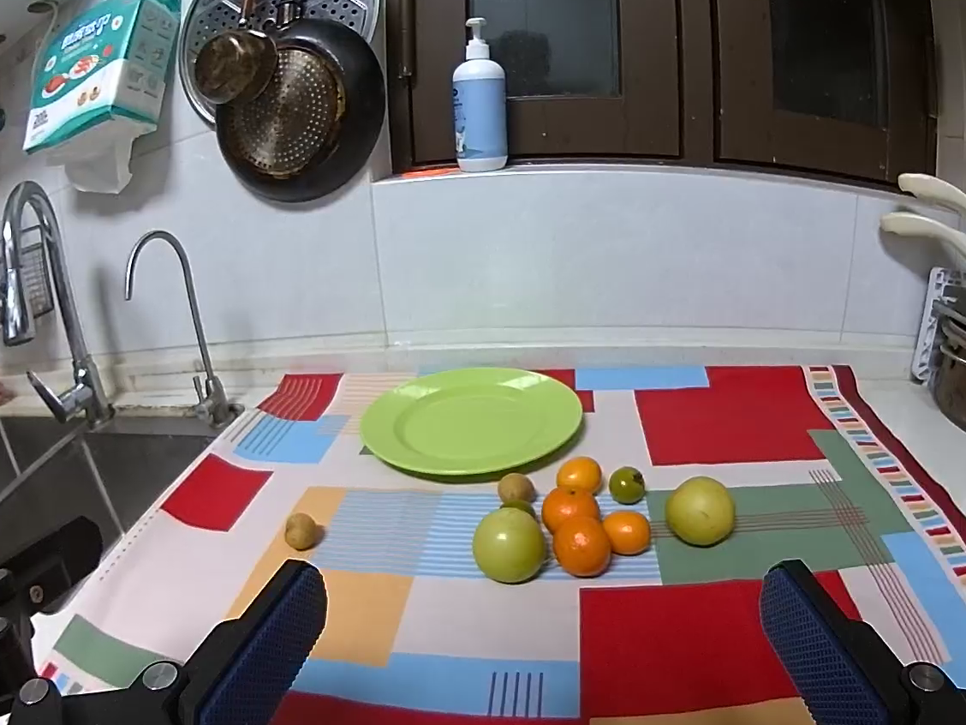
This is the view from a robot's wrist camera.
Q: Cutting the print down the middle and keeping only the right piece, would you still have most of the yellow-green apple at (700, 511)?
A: yes
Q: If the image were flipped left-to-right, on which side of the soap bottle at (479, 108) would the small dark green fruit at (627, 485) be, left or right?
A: left
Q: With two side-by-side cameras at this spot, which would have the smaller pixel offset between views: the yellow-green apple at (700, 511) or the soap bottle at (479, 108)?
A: the soap bottle
